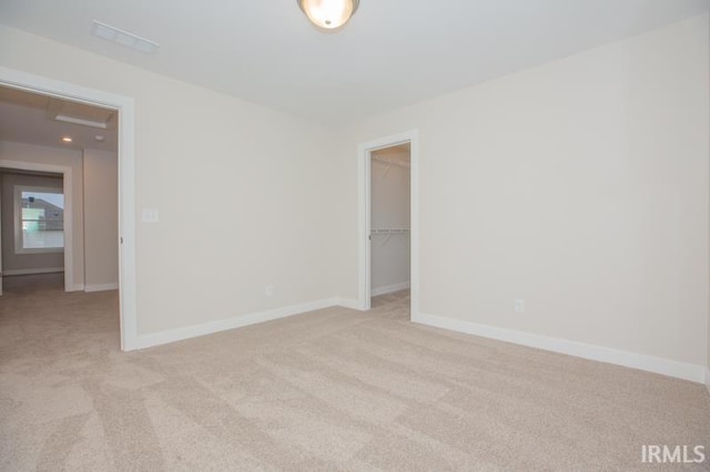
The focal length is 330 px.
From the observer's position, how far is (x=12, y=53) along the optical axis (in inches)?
92.9

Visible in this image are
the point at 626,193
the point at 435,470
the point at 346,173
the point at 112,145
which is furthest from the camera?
the point at 112,145

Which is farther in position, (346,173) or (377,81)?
(346,173)

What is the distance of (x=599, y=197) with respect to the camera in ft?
8.52

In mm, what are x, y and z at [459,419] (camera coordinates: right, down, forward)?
(575, 1006, 1785)

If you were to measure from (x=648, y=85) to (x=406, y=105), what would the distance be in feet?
7.00

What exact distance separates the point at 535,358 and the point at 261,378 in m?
2.15

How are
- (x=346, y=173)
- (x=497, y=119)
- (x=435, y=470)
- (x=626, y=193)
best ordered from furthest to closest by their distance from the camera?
(x=346, y=173) > (x=497, y=119) > (x=626, y=193) > (x=435, y=470)

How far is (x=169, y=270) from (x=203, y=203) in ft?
2.44

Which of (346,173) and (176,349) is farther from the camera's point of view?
(346,173)

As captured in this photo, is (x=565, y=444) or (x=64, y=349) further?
(x=64, y=349)

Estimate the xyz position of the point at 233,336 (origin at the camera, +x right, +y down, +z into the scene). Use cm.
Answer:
(-122, 101, 326)

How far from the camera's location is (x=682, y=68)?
2.27 meters

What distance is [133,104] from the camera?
113 inches

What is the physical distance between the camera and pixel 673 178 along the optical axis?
230cm

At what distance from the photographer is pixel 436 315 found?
11.7ft

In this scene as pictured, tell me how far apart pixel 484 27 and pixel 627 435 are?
8.61 feet

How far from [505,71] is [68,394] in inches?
163

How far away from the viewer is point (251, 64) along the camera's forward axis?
9.37 ft

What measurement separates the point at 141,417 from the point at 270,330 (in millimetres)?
1647

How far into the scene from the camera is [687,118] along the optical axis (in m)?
2.25

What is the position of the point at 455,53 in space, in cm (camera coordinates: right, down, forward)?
(82, -149, 267)

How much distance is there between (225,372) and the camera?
2404mm
